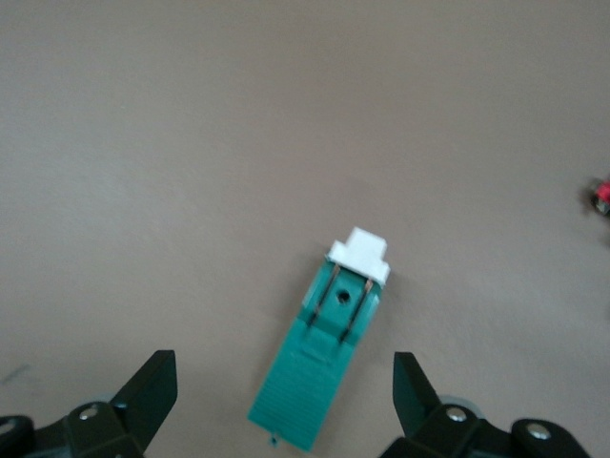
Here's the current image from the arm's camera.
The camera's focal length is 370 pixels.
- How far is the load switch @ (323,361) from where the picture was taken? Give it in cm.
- That's 22.8 centimeters.
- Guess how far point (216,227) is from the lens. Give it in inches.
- Close to 11.1 inches.
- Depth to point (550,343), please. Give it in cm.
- I'd estimate 26.3 centimeters.
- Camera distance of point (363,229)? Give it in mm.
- Maybe 285 millimeters.
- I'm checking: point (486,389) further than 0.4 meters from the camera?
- nope
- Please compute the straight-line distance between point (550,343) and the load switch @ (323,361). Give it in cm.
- About 16.8 centimeters.
